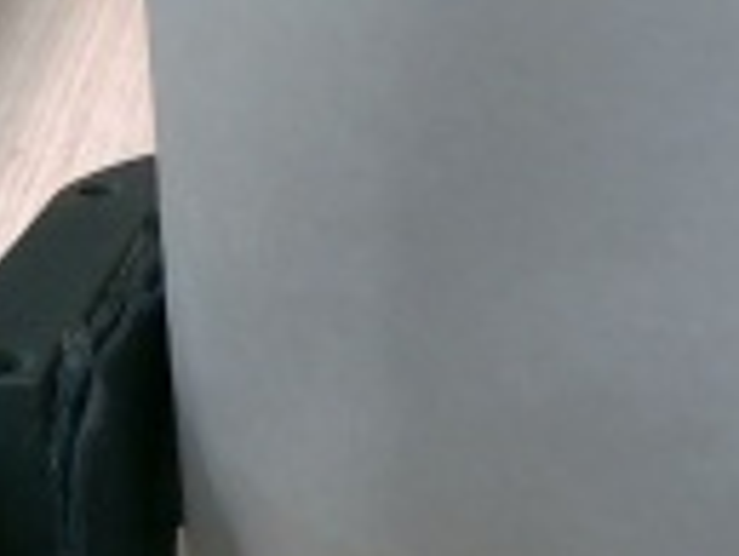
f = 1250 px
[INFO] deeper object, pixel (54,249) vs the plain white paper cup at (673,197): Pixel (54,249).
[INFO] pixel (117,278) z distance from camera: 0.08 m.
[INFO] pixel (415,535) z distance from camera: 0.07 m.
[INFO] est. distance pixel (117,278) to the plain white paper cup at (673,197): 0.04 m.
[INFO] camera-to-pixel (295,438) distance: 0.07 m.
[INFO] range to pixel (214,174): 0.07 m.
